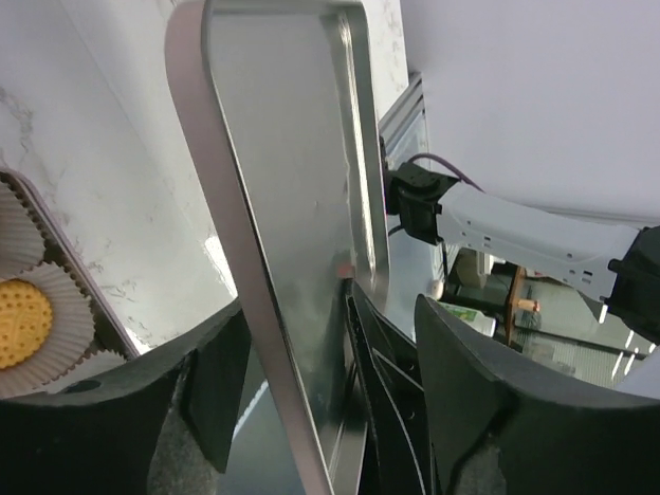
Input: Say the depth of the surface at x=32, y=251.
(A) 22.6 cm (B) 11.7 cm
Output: (A) 22.6 cm
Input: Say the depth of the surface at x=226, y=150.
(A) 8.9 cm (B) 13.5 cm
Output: (A) 8.9 cm
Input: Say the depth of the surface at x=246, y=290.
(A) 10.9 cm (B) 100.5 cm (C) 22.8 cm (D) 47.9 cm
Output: (A) 10.9 cm
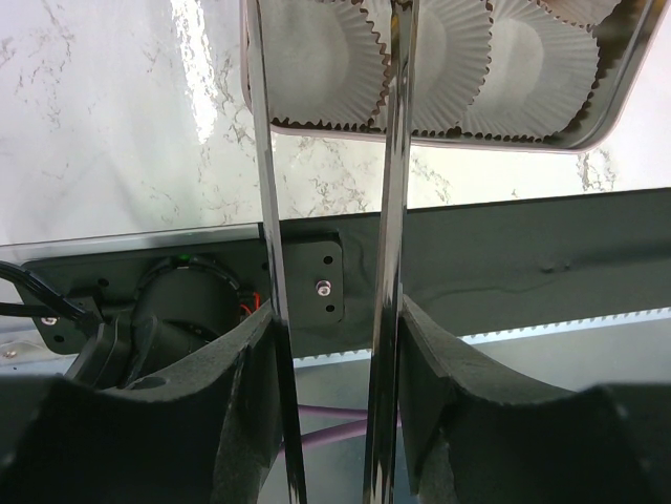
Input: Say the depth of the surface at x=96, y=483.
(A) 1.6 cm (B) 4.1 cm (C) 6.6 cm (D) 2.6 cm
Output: (B) 4.1 cm
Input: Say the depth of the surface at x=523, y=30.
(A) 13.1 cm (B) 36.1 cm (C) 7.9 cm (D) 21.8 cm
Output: (D) 21.8 cm
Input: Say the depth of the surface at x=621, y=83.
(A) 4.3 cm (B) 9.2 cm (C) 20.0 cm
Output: (C) 20.0 cm
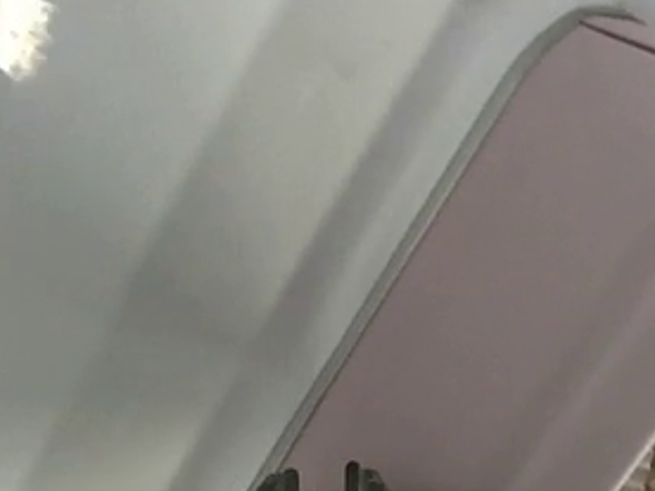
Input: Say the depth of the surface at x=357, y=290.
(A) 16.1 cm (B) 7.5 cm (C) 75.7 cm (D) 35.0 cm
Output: (A) 16.1 cm
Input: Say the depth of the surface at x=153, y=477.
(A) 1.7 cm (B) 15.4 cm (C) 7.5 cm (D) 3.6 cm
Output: (B) 15.4 cm
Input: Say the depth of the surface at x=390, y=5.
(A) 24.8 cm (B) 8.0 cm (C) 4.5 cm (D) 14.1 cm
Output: (D) 14.1 cm
